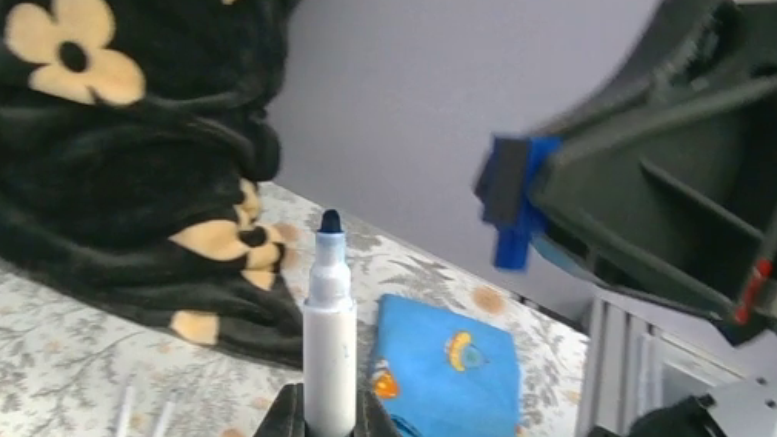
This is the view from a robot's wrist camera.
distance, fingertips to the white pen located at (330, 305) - 4.7 cm
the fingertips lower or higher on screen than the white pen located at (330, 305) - lower
